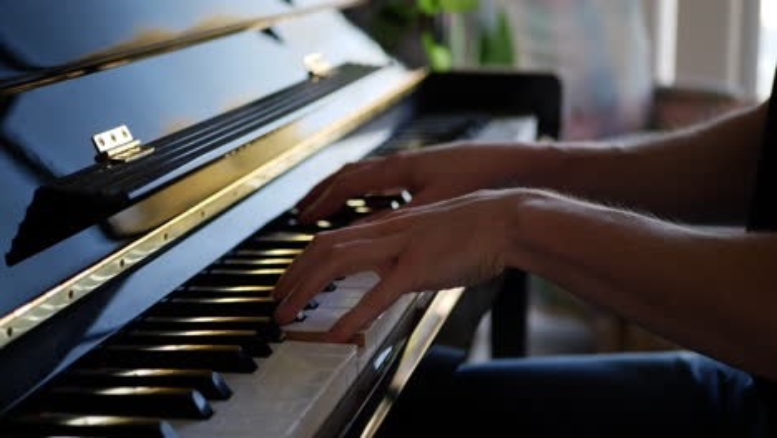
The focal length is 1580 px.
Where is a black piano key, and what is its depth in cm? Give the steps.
Position in the image: (125, 402)
Edge pixels: (32, 400), (210, 405)
Size in the image = sqrt((210 - 32)^2 + (405 - 400)^2) = 178 px
Real size ≈ 8.5 cm
Distance = focal length * real size / size in the image = 1580 * 8.5 / 178 = 75.4 cm
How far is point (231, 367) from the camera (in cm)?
79.3
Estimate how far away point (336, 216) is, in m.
1.045
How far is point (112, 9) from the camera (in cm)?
97.9
